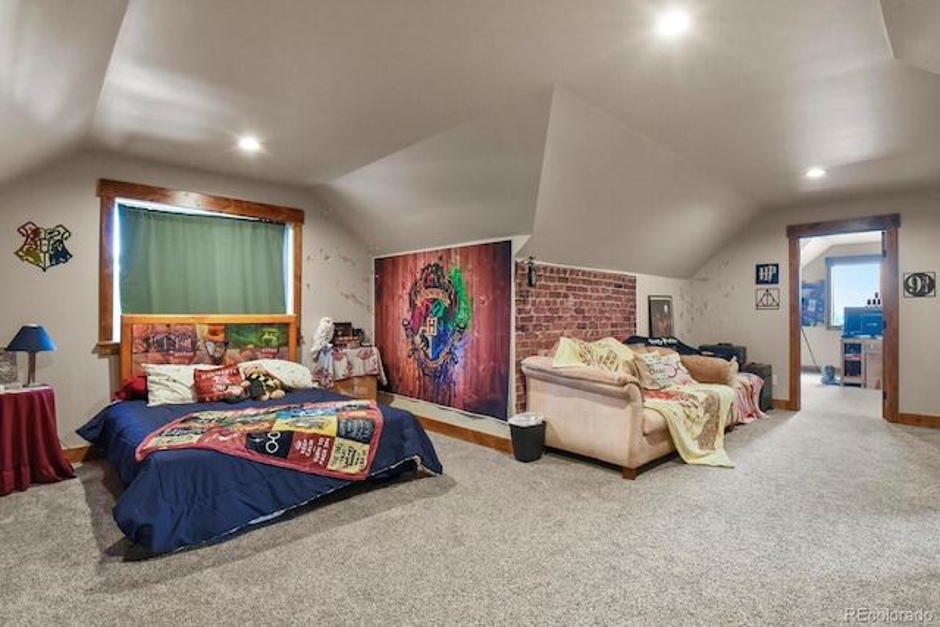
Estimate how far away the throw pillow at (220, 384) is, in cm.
371.5
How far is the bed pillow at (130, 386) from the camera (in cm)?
369.7
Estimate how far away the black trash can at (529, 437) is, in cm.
375.6
